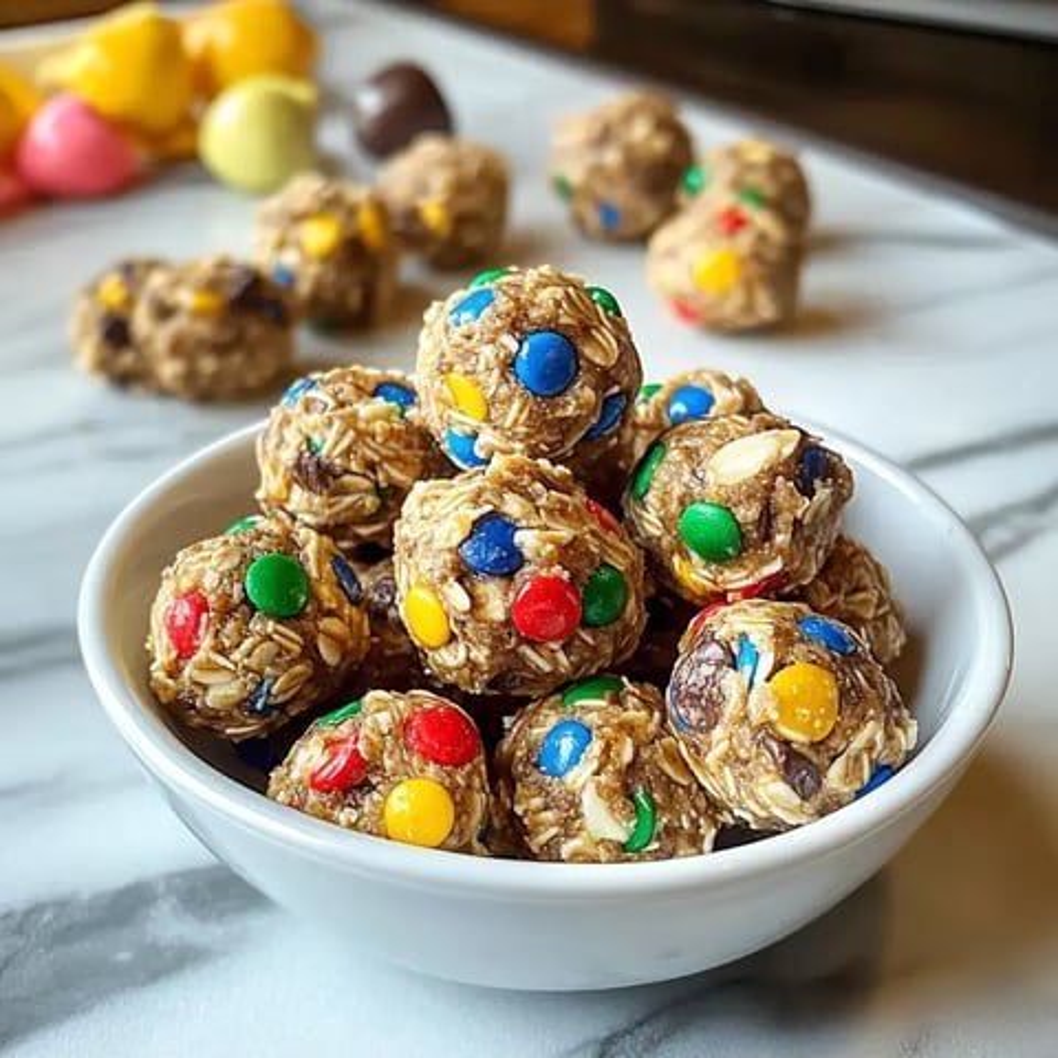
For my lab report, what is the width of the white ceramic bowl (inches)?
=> 5 in
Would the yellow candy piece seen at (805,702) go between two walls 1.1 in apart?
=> yes
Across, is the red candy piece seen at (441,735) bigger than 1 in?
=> no
